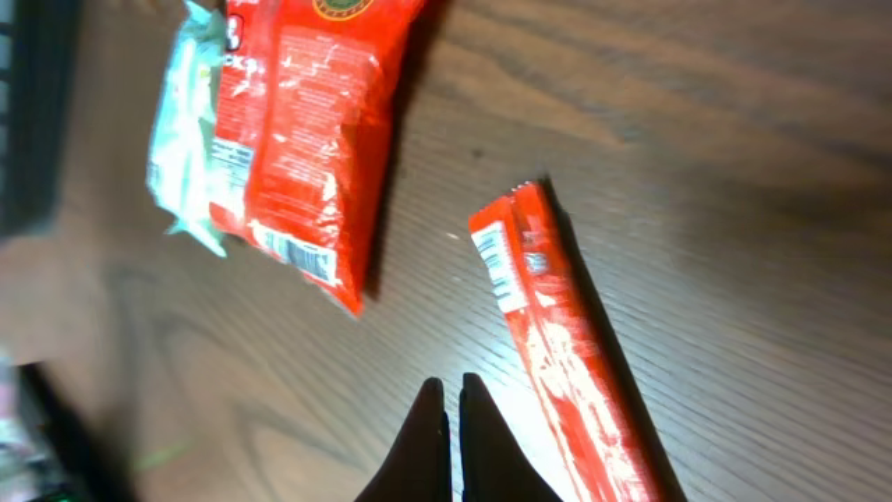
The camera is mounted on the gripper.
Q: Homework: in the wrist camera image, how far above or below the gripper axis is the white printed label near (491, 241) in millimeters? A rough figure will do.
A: up: 3 millimetres
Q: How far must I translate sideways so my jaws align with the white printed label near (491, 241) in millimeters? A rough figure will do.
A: right: 18 millimetres
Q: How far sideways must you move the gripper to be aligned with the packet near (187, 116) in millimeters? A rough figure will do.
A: left: 138 millimetres
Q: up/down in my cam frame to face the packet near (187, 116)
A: up
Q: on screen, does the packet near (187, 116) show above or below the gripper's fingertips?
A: above
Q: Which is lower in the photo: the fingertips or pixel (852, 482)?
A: pixel (852, 482)
